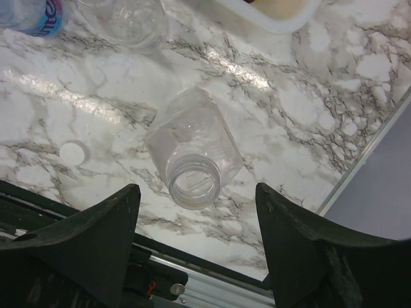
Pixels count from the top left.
Query: How wide is the loose white cap at pixel [73, 153] from the gripper's point of view?
A) 2.9 cm B) 4.1 cm
Result: B
Query: Give me the depth of the yellow-green-labelled bottle at pixel [192, 160].
A) 18.8 cm B) 10.4 cm
Result: A
Query: how far the loose white cap at pixel [73, 153] from the yellow-green-labelled bottle at pixel [192, 160]
A) 4.0 cm B) 14.7 cm C) 7.7 cm D) 28.2 cm
Result: D
Query: i need the depth for the loose white cap at pixel [73, 153]
A) 211.9 cm B) 39.0 cm C) 120.5 cm D) 68.5 cm
Result: B
